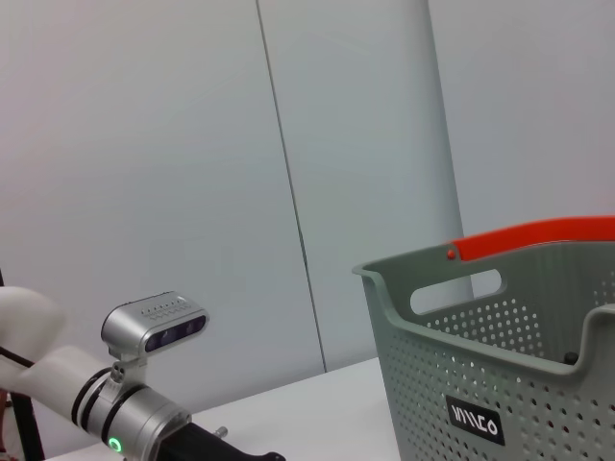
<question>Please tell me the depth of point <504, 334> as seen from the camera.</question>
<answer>It's about 604 mm away.</answer>
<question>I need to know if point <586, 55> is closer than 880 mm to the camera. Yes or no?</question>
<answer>yes</answer>
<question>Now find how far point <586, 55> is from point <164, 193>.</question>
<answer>roughly 542 mm</answer>
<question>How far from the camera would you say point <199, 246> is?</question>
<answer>Maybe 806 mm.</answer>
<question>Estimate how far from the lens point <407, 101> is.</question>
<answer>Somewhere near 899 mm.</answer>
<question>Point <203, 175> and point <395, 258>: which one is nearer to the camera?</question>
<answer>Point <395, 258> is nearer the lens.</answer>
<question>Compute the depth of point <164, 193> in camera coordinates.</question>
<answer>Close to 784 mm.</answer>
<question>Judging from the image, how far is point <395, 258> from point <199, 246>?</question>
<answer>342 mm or so.</answer>
